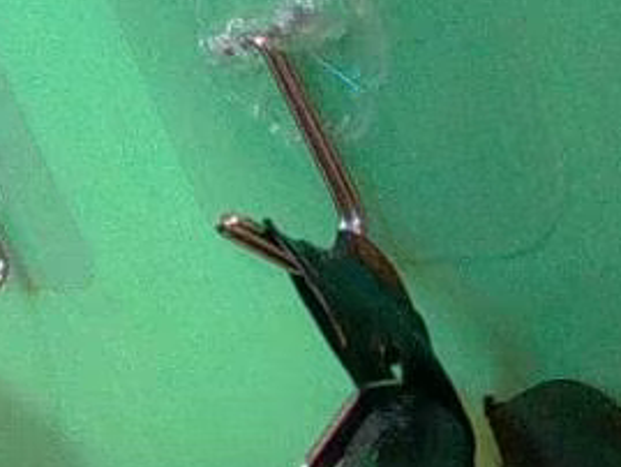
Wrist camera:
- Estimate depth: pixel (601, 58). Use cm.
= 8.2
- At what distance from the camera does pixel (603, 3) appear, in cm?
= 7.9
- Next: pixel (619, 86) or pixel (534, 387), which is closer to the camera?
= pixel (619, 86)
